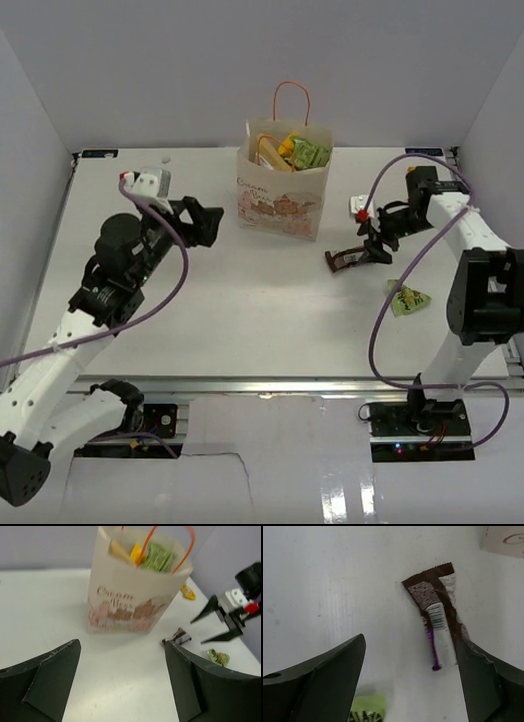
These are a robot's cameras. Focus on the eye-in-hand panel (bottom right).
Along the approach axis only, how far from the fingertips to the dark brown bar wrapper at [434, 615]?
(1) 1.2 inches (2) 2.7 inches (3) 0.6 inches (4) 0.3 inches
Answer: 2
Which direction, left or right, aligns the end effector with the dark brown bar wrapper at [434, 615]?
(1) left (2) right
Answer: 2
